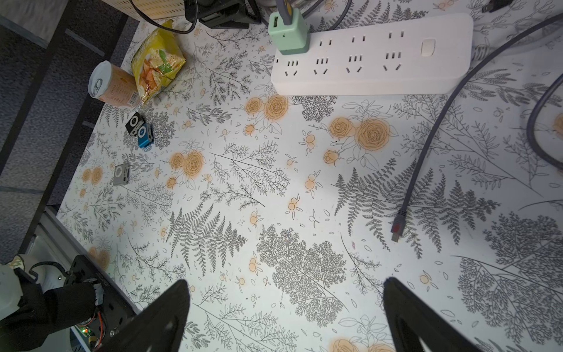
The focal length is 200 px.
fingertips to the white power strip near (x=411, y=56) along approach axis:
19.3 cm
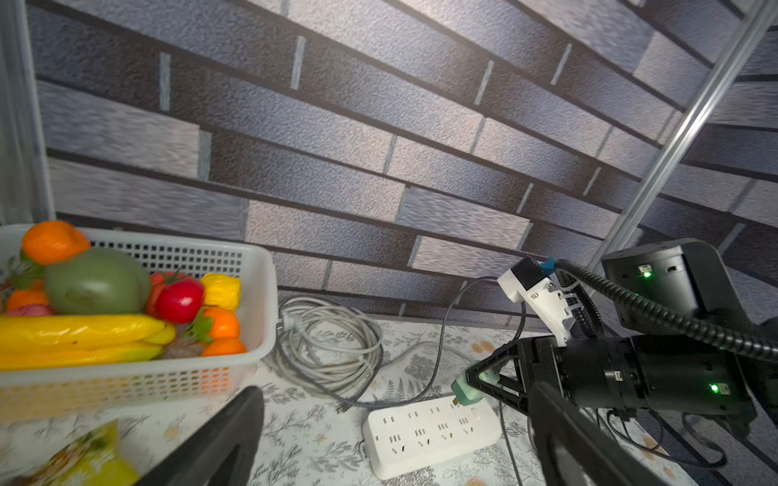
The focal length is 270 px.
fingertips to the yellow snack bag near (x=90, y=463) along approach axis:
7.7 cm
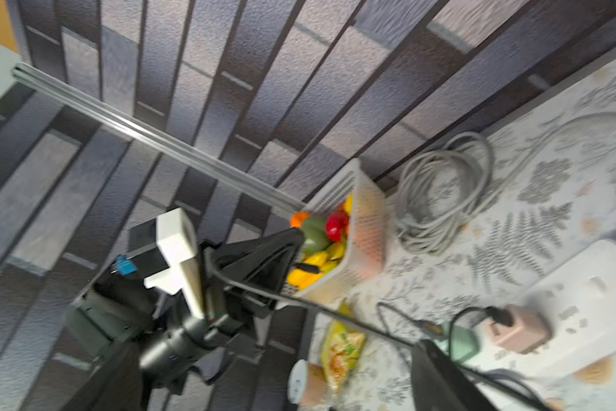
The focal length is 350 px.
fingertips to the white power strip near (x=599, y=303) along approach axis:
18.1 cm
